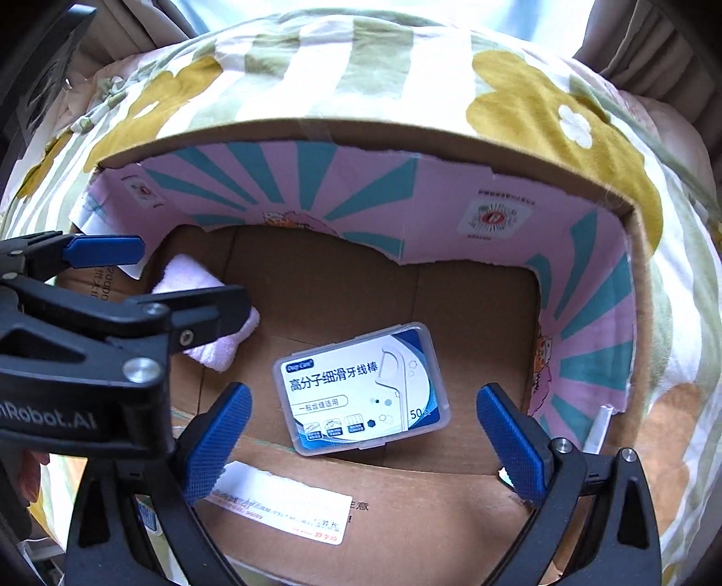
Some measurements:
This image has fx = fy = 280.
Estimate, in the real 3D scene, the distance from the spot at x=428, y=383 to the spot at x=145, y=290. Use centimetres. Around 23.7 cm.
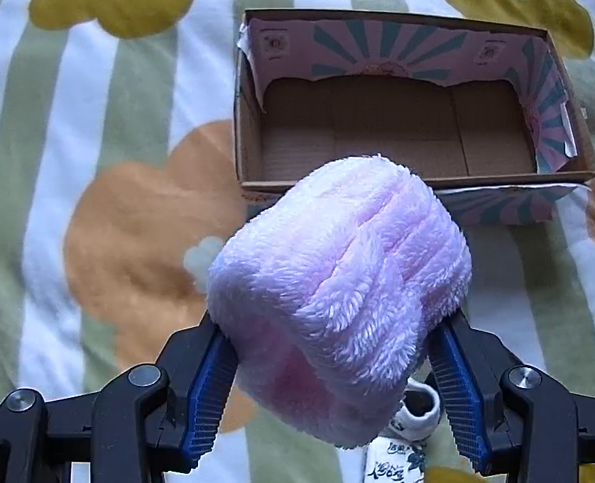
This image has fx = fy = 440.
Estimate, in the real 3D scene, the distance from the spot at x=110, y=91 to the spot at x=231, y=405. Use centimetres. Around 33.3 cm.
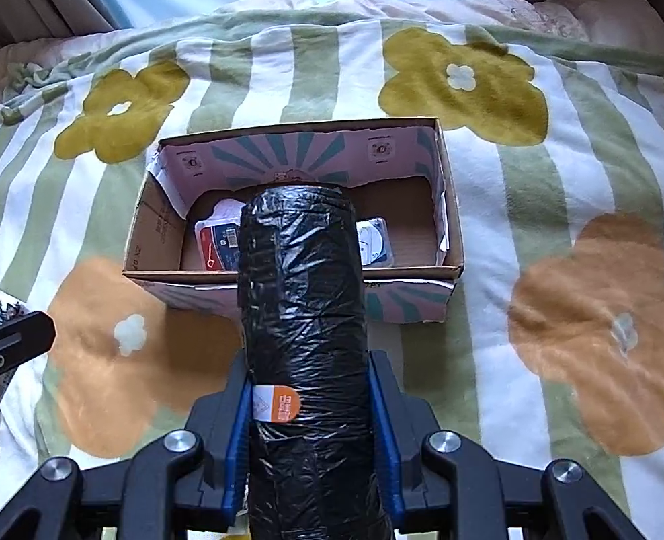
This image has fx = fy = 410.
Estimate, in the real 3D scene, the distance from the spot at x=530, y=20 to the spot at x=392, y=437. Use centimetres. Around 81.1 cm.
